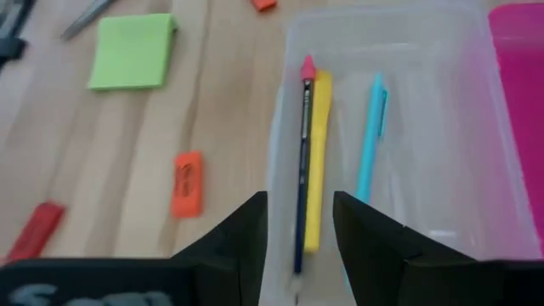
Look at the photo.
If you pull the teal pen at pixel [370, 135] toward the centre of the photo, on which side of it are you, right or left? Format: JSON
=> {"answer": "left"}
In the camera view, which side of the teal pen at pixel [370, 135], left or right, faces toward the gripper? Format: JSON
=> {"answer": "left"}
